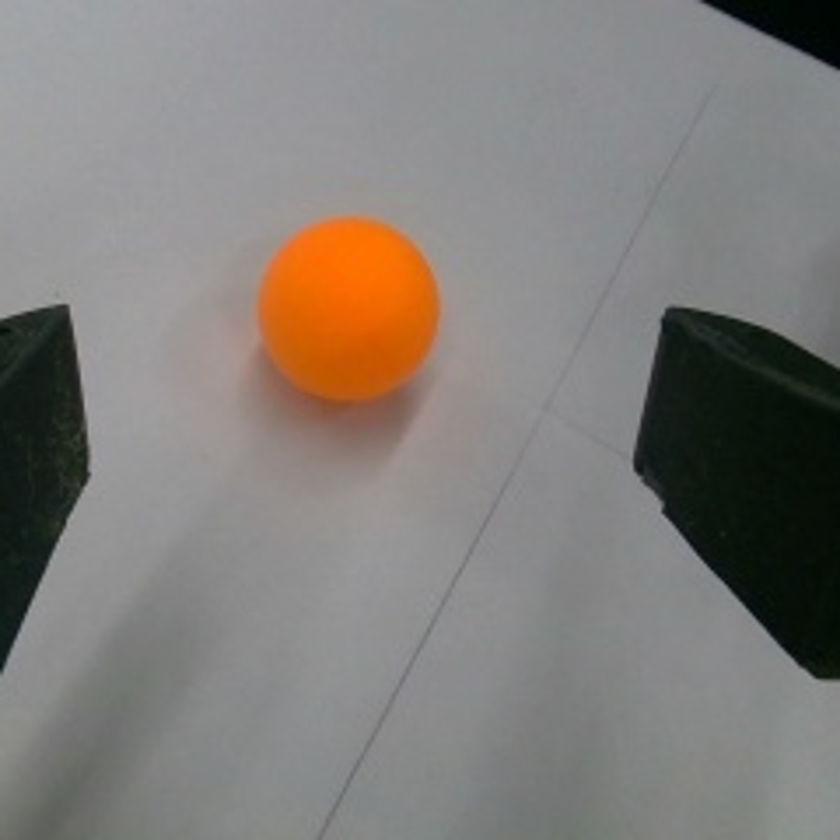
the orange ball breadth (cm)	3.8
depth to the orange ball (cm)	15.2
